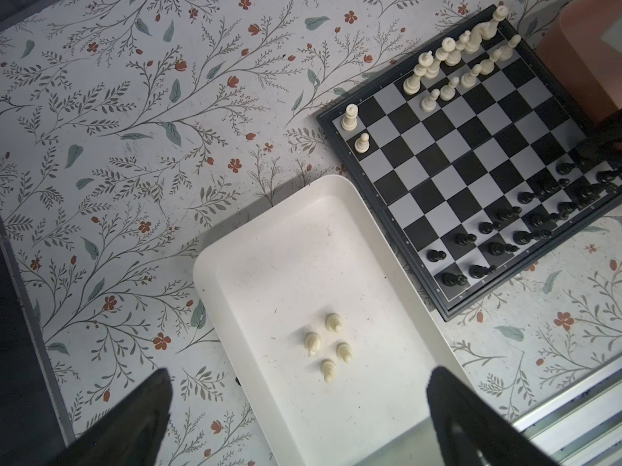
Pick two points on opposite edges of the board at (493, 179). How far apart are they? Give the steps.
True size ≈ 24.7 cm
Opposite edges: (410, 56), (544, 254)
Size in the image = √((544 − 410)² + (254 − 56)²) = 239 px
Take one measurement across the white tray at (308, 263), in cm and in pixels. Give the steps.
True size ≈ 18.9 cm
Opposite edges: (239, 379), (408, 279)
Size in the image = √((408 − 239)² + (379 − 279)²) = 196 px
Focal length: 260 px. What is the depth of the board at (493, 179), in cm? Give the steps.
Distance = focal length × true size / size in the image = 260 × 24.7 / 239 = 26.9 cm
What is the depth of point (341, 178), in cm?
27.0
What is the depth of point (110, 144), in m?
0.332
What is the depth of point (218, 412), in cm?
28.1
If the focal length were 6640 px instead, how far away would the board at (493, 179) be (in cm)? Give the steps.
Distance = focal length × true size / size in the image = 6640 × 24.7 / 239 = 686.2 cm
